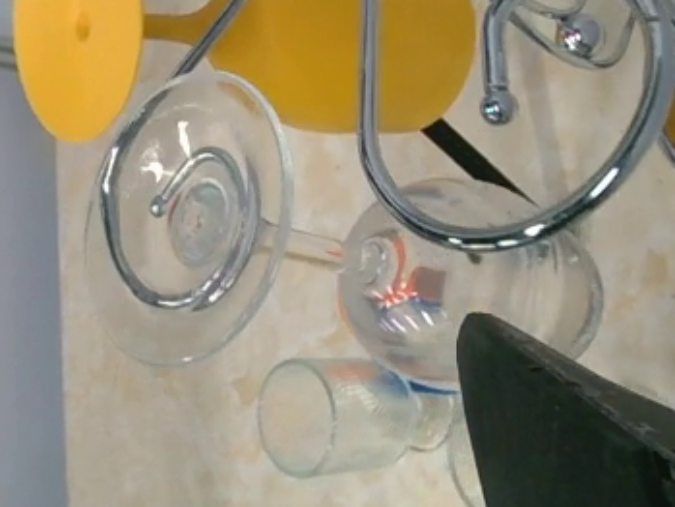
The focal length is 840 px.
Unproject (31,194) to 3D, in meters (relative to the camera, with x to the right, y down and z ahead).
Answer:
(-0.382, -0.073, 1.005)

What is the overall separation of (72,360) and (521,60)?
61.6 centimetres

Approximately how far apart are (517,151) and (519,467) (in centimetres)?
42.5

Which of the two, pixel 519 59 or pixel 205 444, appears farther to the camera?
pixel 205 444

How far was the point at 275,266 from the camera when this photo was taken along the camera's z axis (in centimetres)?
18.4

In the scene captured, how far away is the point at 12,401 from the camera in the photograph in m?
0.936

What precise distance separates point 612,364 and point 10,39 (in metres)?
0.823

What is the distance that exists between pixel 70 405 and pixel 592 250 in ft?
2.059

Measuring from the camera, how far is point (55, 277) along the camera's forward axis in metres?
1.005

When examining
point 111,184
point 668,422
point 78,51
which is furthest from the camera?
point 78,51

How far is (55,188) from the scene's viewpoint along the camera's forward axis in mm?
1030

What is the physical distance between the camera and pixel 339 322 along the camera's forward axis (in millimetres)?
630

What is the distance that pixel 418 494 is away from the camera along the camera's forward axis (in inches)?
22.47

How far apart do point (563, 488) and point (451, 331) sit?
0.147 meters

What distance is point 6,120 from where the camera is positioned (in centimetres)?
99.8

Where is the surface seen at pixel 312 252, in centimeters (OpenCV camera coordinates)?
(-2.1, -0.1, 64.1)

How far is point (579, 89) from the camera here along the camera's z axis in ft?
1.655

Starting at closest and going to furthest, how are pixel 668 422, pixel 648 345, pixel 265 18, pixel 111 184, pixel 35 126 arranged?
1. pixel 668 422
2. pixel 111 184
3. pixel 265 18
4. pixel 648 345
5. pixel 35 126

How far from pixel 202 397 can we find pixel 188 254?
0.566 metres

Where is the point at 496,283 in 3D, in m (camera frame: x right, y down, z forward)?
(0.045, 0.008, 0.254)

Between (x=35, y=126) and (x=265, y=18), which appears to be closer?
(x=265, y=18)

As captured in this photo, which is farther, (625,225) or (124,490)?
(124,490)

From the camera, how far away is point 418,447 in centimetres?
56.9
